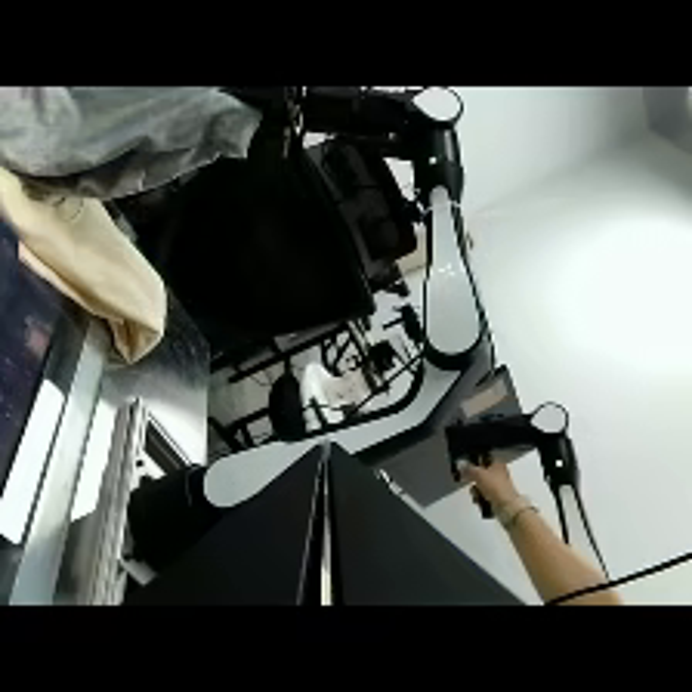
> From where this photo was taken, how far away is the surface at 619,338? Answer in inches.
164.0 in.
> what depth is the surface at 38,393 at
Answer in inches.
28.5 in.
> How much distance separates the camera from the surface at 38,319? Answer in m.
0.778 m.
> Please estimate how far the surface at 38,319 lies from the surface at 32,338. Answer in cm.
3.2 cm.
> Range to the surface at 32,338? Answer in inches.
29.7 in.
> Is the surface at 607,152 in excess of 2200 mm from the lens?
Yes.
